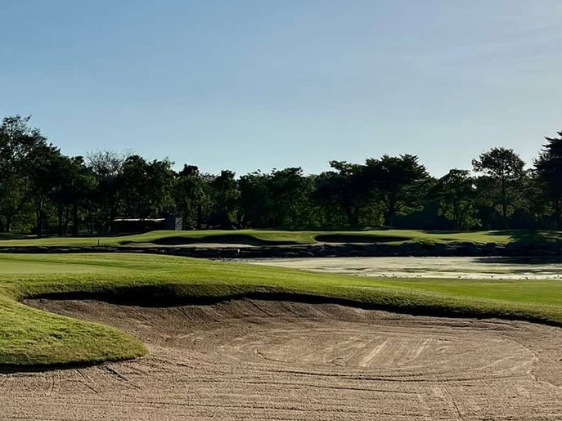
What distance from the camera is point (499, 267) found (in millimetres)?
54298

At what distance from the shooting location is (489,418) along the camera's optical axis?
11141mm

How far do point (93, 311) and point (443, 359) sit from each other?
318 inches

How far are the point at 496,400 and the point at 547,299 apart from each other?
47.9ft

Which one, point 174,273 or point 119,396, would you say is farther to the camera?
point 174,273

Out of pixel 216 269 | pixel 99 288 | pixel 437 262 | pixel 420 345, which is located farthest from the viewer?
pixel 437 262

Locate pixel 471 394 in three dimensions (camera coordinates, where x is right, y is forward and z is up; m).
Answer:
(2.89, 12.60, -2.76)

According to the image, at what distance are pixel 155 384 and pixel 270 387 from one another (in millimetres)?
1822

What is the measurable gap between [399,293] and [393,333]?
4086 millimetres

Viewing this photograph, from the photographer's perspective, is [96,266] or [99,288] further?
[96,266]

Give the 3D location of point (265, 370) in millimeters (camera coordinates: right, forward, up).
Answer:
(-240, 14665, -2741)

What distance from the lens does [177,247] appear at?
6798 cm

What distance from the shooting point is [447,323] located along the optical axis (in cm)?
1943

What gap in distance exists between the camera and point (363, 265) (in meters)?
54.7

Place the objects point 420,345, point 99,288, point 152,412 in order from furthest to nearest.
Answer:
point 99,288 → point 420,345 → point 152,412

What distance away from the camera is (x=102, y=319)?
733 inches

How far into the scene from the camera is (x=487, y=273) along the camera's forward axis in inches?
1900

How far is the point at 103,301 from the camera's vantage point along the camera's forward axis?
1985 centimetres

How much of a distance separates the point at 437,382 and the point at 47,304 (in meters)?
9.73

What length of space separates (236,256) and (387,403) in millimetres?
51798

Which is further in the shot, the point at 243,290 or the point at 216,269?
the point at 216,269

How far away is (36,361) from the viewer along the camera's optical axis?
14.2 metres

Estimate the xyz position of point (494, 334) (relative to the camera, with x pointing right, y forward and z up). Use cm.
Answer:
(467, 1801, -269)
